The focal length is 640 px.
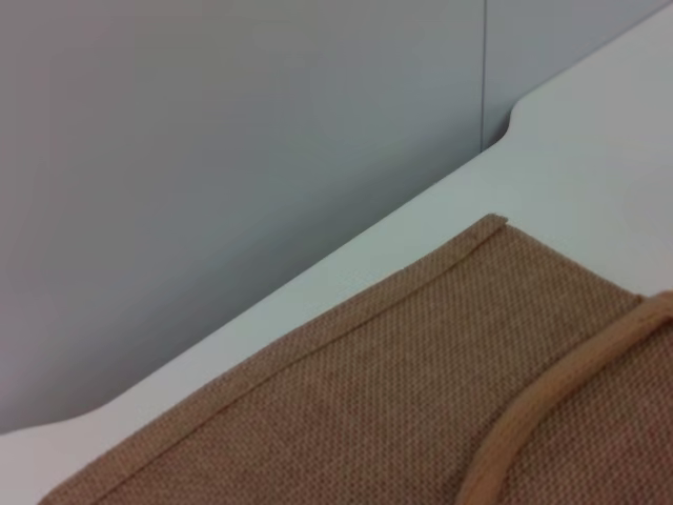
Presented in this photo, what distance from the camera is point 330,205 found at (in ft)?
1.34

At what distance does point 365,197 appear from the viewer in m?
0.42

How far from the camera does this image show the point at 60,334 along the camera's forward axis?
1.087 ft

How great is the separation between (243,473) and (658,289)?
231 millimetres

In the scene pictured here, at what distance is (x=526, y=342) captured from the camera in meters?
0.32

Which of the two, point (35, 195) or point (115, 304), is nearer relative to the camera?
point (35, 195)

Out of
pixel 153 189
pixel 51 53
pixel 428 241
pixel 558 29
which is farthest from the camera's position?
pixel 558 29

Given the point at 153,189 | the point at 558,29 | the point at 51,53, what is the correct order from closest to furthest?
the point at 51,53, the point at 153,189, the point at 558,29

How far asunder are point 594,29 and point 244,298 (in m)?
0.34

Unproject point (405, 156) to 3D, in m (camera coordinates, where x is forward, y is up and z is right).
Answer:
(0.430, 0.067, 0.051)

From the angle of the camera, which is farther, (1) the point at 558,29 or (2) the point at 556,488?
(1) the point at 558,29

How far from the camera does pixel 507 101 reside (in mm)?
467

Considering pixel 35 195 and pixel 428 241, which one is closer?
pixel 35 195

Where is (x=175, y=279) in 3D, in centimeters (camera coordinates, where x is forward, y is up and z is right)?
(35.9, -1.3, -8.6)

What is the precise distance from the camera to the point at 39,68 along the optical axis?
0.840ft

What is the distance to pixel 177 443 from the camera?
289 millimetres

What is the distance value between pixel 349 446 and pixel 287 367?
5.1cm

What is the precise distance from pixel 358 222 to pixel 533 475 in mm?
212

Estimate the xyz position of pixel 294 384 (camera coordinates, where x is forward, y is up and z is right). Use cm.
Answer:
(30.7, -6.2, -1.7)

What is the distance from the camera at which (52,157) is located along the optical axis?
27.8cm

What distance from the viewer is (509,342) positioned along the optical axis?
31.8 cm

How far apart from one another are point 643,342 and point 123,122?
26.2 centimetres

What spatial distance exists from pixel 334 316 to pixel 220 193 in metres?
0.09
